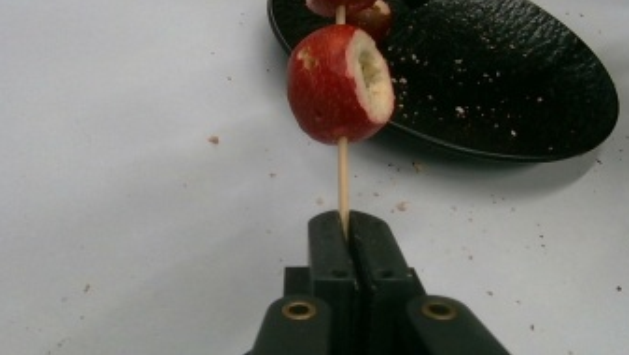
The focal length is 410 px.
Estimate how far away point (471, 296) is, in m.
0.16
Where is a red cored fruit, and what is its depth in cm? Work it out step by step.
Position in the image: (342, 98)
Edges: (313, 35), (364, 137)
Size in pixels = √((364 - 313)² + (137 - 35)²) = 114 px
Physical size ≈ 2.5 cm
Depth = focal length · physical size / size in pixels = 410 · 2.5 / 114 = 9.0 cm
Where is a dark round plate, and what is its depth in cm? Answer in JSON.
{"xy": [506, 96], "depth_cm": 23.2}
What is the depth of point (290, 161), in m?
0.18
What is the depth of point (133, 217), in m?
0.15
